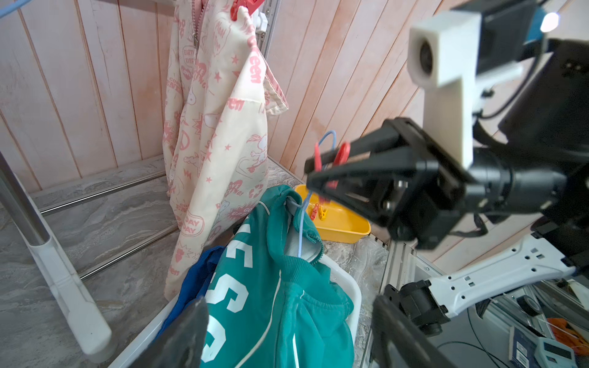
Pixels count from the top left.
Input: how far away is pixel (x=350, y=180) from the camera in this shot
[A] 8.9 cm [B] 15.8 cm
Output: B
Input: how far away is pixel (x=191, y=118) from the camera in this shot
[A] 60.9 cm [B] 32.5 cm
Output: B
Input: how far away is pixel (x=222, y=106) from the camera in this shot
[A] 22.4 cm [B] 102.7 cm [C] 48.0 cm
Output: A
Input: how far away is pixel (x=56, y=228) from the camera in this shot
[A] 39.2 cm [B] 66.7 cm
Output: A
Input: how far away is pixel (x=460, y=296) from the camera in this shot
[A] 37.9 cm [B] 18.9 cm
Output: A
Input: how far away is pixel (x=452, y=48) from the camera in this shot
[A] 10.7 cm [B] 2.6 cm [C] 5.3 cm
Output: A
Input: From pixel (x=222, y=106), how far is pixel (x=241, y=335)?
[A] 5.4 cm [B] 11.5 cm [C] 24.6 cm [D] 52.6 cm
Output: C
